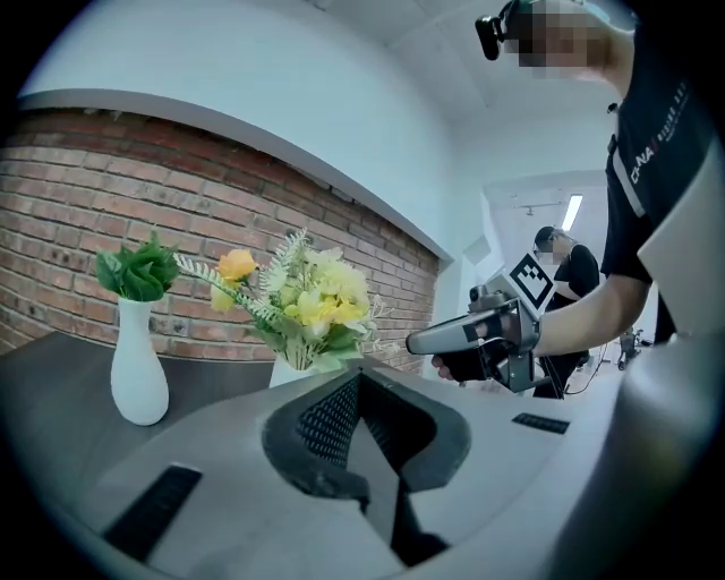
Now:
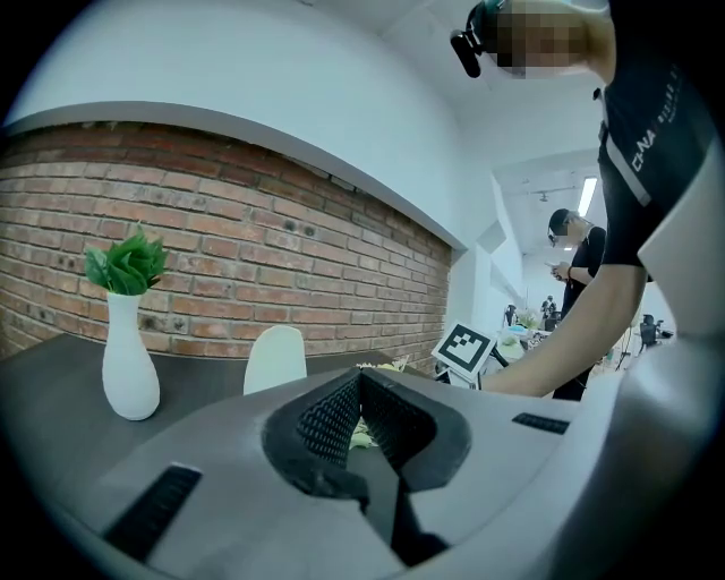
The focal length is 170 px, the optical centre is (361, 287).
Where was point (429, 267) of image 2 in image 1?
[418, 277]
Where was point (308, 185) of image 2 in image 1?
[310, 194]
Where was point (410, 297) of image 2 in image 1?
[399, 304]
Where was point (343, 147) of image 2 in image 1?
[346, 162]
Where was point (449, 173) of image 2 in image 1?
[440, 188]
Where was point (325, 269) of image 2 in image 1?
hidden
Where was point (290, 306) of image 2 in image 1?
hidden
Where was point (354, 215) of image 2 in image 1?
[350, 226]
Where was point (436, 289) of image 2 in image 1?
[423, 297]
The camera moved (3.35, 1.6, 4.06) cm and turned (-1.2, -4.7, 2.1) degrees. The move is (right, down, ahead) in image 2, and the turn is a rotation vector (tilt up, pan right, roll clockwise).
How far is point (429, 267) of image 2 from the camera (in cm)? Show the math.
Same point in image 1: (418, 277)
Lens distortion: small
With the camera's turn undone = (418, 277) rotated by (1.2, 4.7, -2.1) degrees = (434, 271)
Parallax in x = 434 - 429 = 5 px, too small to triangulate
Estimated depth ≈ 103.5 cm
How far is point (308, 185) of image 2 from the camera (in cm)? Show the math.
Same point in image 1: (310, 194)
Lens distortion: too large to triangulate
Estimated depth ≈ 55.7 cm
